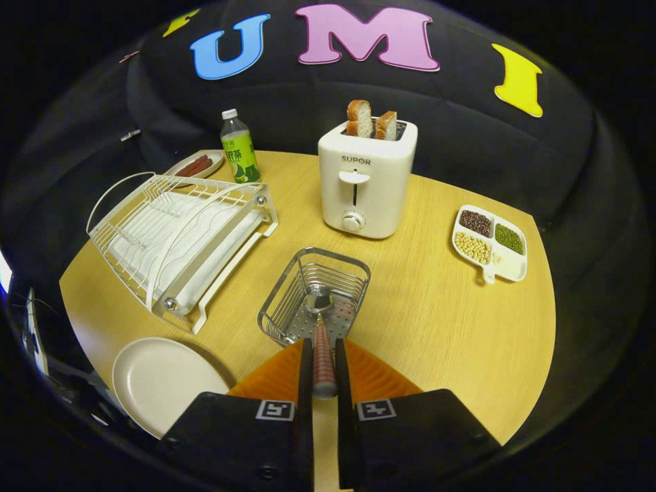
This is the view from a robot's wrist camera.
Input: Need depth of the spot at [437, 154] from the camera. Answer in mm.
Output: 498 mm
Input: Need depth of the spot at [233, 337] from the camera. Answer in mm.
Output: 234 mm
Input: Need depth of the spot at [156, 169] from the camera. Answer in mm.
Output: 788 mm
Input: Need depth of the spot at [355, 111] from the camera. Answer in mm.
Output: 264 mm
Input: Need depth of the spot at [469, 351] from the camera. Answer in mm.
Output: 198 mm
Input: Need depth of the spot at [218, 283] from the camera. Answer in mm.
Output: 278 mm
